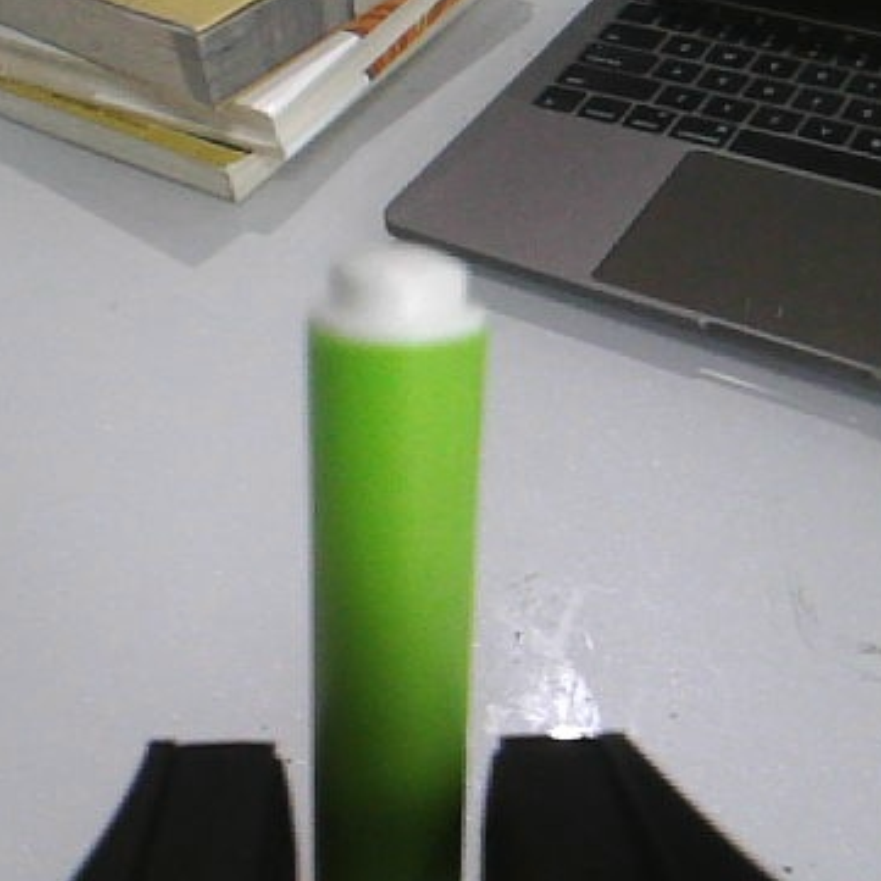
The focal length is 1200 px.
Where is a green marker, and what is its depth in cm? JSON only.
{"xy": [399, 338], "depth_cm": 9.0}
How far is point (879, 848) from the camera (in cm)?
27.9
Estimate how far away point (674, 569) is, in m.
0.336
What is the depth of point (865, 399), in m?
0.373
